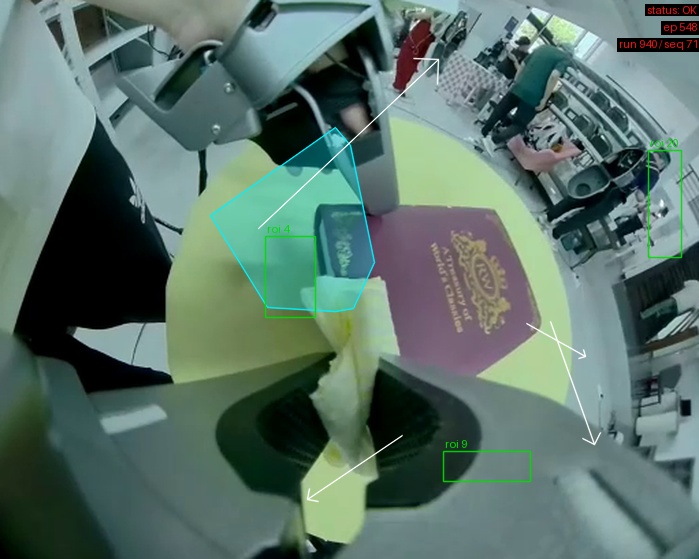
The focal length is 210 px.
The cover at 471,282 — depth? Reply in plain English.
Along the camera's viewing axis, the cover at 471,282 is 16.3 centimetres out.
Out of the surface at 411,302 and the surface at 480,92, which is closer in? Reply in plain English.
Looking at the surface at 411,302 and the surface at 480,92, what sits nearer the lens is the surface at 411,302.
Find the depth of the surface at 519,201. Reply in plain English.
The z-distance from the camera to the surface at 519,201 is 33.3 centimetres.
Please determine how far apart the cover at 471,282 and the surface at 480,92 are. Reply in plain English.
The vector from the cover at 471,282 to the surface at 480,92 has a length of 406.6 centimetres.
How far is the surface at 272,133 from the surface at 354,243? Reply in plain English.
A straight line from the surface at 272,133 to the surface at 354,243 would be 10.3 centimetres long.
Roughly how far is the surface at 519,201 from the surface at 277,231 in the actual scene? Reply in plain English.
The real-world distance between the surface at 519,201 and the surface at 277,231 is approximately 46.4 centimetres.
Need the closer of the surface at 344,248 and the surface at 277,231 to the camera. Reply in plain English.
Comparing how far the surface at 344,248 and the surface at 277,231 are from the camera, the nearer is the surface at 344,248.
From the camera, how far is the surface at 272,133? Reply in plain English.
The range from the camera to the surface at 272,133 is 12.2 centimetres.
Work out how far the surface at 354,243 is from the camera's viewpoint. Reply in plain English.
Along the camera's viewing axis, the surface at 354,243 is 14.6 centimetres out.
